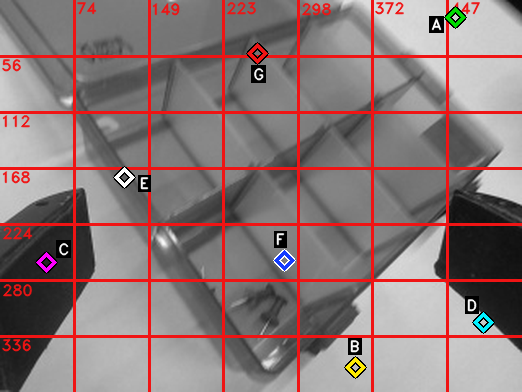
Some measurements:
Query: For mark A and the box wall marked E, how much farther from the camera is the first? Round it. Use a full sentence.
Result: Mark A is farther from the camera than the box wall marked E by 25 centimetres.
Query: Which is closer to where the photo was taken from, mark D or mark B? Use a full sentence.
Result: In this photo, of mark D and mark B, the one closer to the camera is mark B.
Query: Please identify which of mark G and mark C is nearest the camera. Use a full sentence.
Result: Between mark C and mark G, the nearer to the camera turns out to be mark C.
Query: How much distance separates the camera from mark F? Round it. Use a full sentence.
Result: Mark F lies at roughly 17 centimetres from the camera.
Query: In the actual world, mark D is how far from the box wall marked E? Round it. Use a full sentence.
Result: As the crow flies, mark D to the box wall marked E is 21 centimetres.
